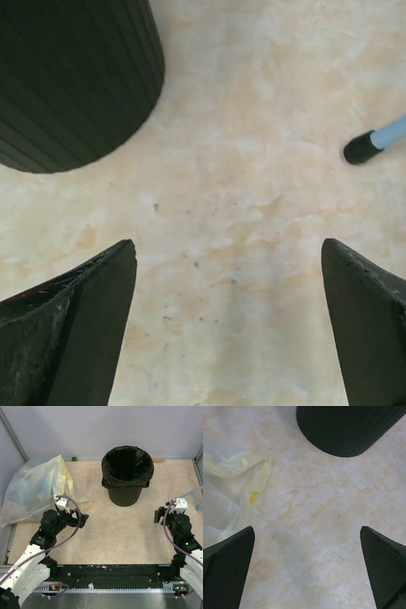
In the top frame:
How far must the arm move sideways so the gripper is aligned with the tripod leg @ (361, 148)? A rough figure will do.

9 cm to the right

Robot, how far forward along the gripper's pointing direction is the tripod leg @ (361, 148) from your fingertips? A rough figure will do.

12 cm

